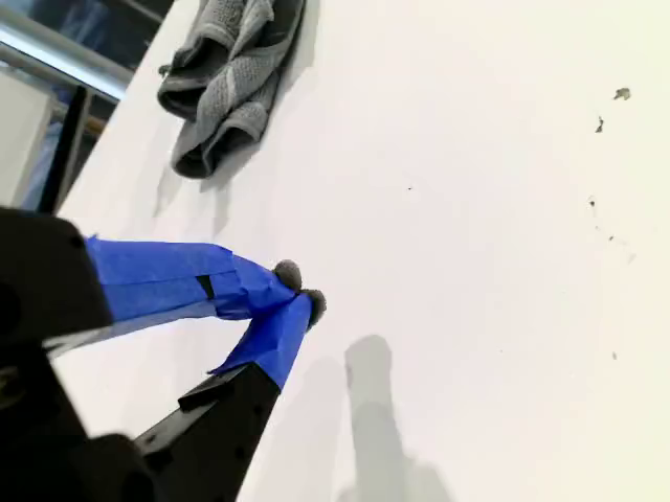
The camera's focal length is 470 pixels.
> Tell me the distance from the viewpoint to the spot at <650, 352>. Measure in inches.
3.8in
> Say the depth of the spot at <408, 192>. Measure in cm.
16.6cm
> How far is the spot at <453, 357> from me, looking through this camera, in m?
0.132m
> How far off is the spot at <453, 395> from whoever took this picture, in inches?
5.0in
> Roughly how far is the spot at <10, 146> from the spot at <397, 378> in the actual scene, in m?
2.080m
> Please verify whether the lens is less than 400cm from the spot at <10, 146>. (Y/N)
Y
